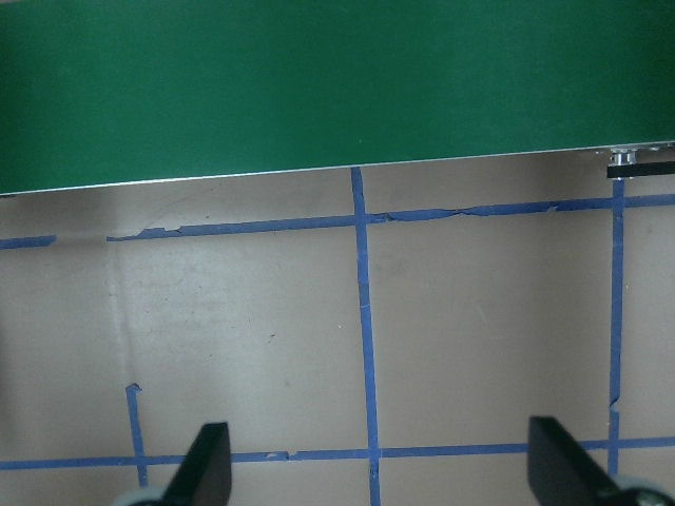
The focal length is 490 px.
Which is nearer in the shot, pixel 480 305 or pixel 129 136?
pixel 129 136

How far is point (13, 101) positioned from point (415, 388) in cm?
43.9

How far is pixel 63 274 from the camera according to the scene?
49.0 cm

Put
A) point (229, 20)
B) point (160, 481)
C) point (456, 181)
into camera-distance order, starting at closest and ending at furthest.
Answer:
1. point (229, 20)
2. point (456, 181)
3. point (160, 481)

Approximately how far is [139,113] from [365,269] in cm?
24.0

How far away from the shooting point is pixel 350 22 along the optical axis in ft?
1.223

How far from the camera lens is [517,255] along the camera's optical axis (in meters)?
0.464

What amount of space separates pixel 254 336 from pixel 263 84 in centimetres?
24.3

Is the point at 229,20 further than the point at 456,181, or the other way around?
the point at 456,181

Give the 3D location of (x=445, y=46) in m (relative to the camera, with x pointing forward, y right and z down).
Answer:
(0.372, 0.079, -0.157)

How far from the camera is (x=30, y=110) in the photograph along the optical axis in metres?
0.395

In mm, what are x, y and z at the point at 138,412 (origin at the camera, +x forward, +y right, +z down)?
(509, -212, 168)

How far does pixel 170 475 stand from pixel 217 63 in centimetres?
41.9

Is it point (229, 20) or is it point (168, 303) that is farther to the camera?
point (168, 303)

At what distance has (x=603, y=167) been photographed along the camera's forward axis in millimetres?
448

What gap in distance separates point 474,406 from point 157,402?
0.324 meters

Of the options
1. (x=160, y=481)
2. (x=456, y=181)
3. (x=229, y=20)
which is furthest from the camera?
(x=160, y=481)

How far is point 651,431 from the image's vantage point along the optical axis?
48.4 centimetres

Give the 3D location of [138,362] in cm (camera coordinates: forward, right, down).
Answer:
(50.0, -20.8, 11.3)

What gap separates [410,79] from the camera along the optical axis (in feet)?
1.234

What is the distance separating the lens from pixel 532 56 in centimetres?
37.0

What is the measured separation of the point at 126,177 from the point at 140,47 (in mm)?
103

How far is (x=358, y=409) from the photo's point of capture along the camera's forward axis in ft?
1.626
